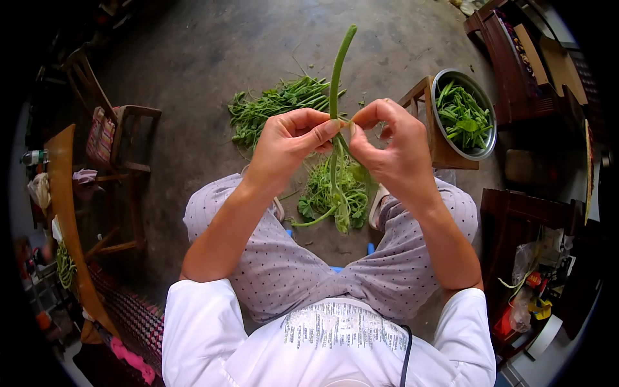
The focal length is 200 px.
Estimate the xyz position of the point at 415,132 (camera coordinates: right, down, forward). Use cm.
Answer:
(9.5, -5.7, 15.9)

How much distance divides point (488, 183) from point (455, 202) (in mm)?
873

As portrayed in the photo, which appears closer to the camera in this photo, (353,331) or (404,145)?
(404,145)

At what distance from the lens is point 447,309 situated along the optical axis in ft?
0.712

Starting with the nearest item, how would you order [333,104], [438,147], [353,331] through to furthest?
[333,104] → [353,331] → [438,147]

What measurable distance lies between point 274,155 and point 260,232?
24.1cm

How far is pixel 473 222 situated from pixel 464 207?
3.3 cm

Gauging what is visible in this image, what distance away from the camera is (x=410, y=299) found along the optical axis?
330mm

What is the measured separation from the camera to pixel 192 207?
1.008 feet

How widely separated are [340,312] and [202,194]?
1.034ft

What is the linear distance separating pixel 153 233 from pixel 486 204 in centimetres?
178.7

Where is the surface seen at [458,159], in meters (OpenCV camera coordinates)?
(0.421, -0.099, 0.449)

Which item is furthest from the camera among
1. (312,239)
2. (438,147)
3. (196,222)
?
(312,239)

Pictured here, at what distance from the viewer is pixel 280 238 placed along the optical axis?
1.506ft

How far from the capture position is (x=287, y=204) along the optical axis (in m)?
0.778

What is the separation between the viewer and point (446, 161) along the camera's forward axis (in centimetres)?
46.2

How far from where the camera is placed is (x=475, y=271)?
0.706 feet

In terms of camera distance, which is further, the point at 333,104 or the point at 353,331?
the point at 353,331

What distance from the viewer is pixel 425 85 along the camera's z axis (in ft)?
1.533

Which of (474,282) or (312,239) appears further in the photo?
(312,239)

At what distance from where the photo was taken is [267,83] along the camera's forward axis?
714mm

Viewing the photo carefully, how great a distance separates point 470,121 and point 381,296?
1.565 feet

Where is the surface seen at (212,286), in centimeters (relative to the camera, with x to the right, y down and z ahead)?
(-14.8, 13.8, 24.6)
